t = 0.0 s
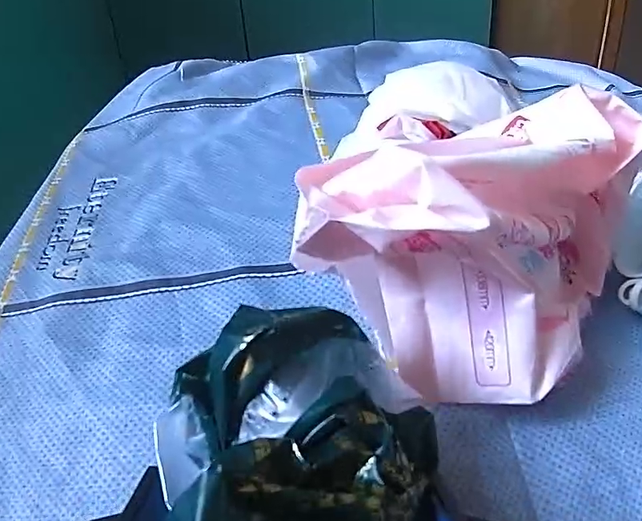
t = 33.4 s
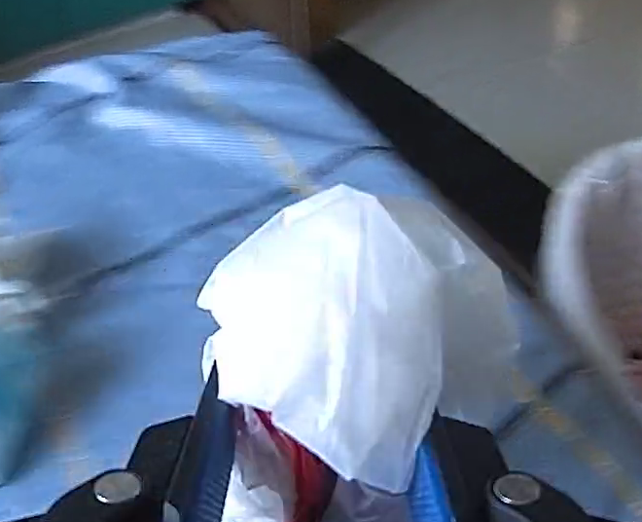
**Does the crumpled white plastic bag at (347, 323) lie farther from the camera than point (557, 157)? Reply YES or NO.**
NO.

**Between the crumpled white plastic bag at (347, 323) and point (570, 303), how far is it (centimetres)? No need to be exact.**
19 cm.

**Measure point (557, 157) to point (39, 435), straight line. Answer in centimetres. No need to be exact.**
115 cm.

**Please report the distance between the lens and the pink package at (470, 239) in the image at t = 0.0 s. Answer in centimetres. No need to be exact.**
10 cm.

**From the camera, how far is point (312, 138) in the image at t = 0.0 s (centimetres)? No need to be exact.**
28 cm.

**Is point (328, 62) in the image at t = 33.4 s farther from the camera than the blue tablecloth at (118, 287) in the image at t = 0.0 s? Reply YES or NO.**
YES.

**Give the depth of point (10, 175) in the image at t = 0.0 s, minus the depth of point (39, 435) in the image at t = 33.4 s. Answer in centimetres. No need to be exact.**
58 cm.

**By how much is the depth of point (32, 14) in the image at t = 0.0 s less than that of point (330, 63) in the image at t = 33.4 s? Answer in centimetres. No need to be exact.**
56 cm.

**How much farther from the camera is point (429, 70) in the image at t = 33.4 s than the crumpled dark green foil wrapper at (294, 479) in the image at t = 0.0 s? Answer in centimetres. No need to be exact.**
132 cm.

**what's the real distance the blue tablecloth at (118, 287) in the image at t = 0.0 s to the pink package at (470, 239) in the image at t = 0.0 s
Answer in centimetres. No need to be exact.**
14 cm.

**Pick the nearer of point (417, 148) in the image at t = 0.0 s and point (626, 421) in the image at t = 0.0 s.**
Point (417, 148) in the image at t = 0.0 s.

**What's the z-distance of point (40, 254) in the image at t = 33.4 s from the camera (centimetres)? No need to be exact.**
28 cm.

